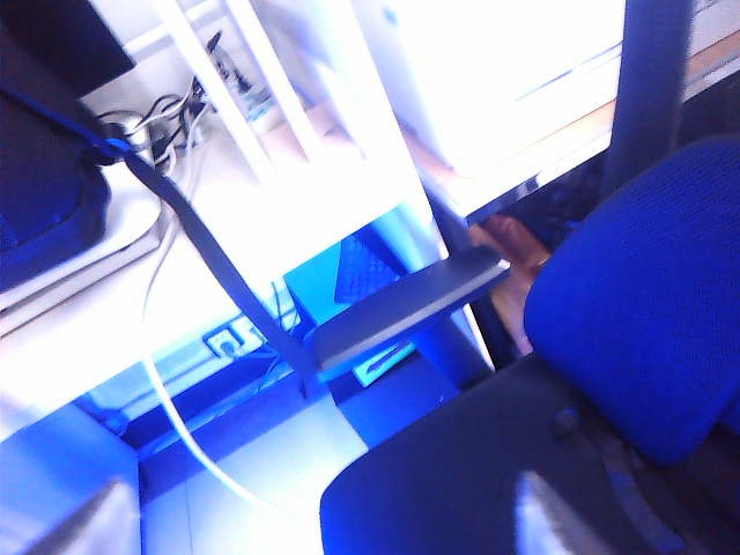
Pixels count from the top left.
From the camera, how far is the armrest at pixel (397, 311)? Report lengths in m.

0.602 m

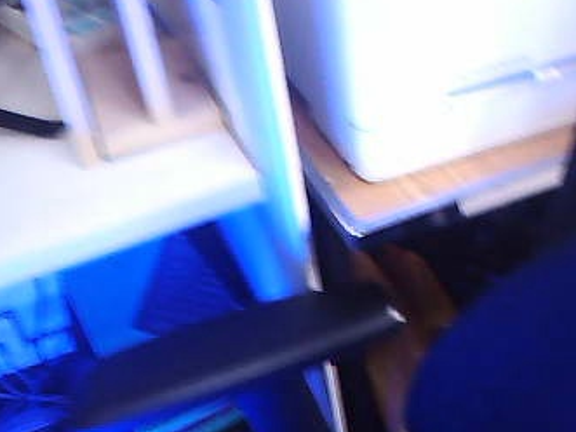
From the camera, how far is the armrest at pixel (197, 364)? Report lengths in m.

0.597 m

